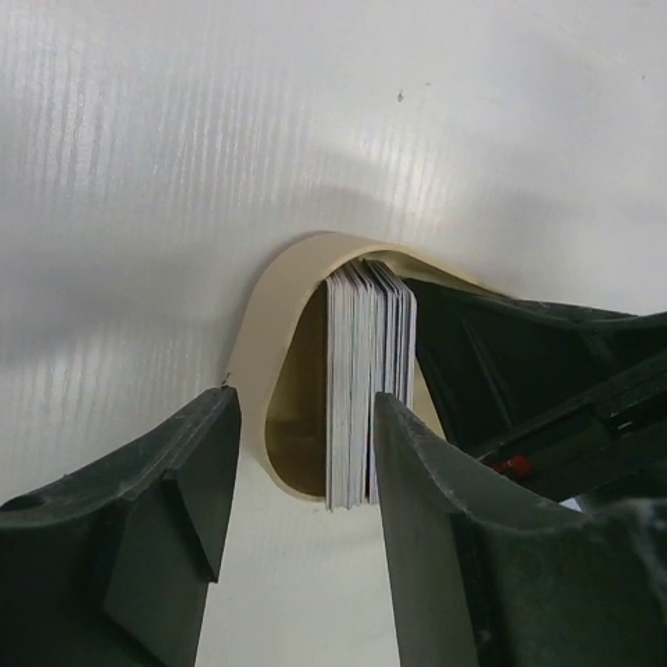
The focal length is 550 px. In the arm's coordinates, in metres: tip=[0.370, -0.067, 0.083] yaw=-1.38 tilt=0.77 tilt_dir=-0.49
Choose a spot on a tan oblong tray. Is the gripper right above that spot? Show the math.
Tan oblong tray: pixel (278, 357)
Going straight down, the gripper lands at: (204, 325)
Error right in the image: about 0.009 m
Error up in the image: about -0.001 m
Image right, in the arm's axes = (cos(yaw), sin(yaw)) = (cos(-1.38), sin(-1.38)) = (0.190, -0.982)
Image up, in the arm's axes = (-sin(yaw), cos(yaw)) = (0.982, 0.190)
Move = error right * image right + error up * image up = 0.009 * (0.190, -0.982) + (-0.001) * (0.982, 0.190) = (0.001, -0.009) m
Target = tip + move = (0.370, -0.067) + (0.001, -0.009) = (0.371, -0.076) m
Length of the move = sqrt(0.001^2 + (-0.009)^2) = 0.009 m
Lined up (within 0.02 m)? 0.009 < 0.02, so yes
